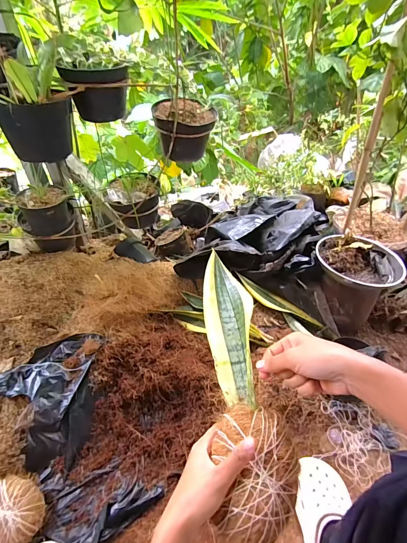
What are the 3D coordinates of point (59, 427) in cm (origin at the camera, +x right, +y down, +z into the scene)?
(-33.8, 36.7, 73.3)

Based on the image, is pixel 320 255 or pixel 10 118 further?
pixel 320 255

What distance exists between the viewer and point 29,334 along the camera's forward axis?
0.871 metres

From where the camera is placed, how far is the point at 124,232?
1245mm

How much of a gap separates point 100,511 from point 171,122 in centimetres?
90.6

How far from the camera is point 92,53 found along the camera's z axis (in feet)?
2.552

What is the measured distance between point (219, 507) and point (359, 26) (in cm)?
110.3

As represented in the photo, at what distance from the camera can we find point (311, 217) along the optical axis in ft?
3.638

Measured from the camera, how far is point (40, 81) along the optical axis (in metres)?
0.687

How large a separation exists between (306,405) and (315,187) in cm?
111.8

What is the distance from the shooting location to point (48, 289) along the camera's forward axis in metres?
0.930

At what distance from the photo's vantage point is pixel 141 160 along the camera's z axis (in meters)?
1.324

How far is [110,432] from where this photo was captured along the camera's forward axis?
2.466 ft

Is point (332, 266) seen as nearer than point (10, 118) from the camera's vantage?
No

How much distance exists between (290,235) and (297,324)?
292mm

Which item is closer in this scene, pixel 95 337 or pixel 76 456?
pixel 76 456

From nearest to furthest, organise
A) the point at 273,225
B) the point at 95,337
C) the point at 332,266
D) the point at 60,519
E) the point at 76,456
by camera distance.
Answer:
the point at 60,519 → the point at 76,456 → the point at 95,337 → the point at 332,266 → the point at 273,225

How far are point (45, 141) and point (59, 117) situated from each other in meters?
0.065

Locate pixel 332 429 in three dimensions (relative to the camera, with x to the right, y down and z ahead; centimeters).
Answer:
(31.9, 38.9, 77.0)

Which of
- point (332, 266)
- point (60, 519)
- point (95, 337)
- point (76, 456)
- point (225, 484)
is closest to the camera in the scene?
point (225, 484)

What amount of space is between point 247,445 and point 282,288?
758 mm

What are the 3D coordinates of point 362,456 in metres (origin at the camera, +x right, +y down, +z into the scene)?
(0.373, 0.434, 0.731)

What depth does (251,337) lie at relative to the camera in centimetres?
89.5
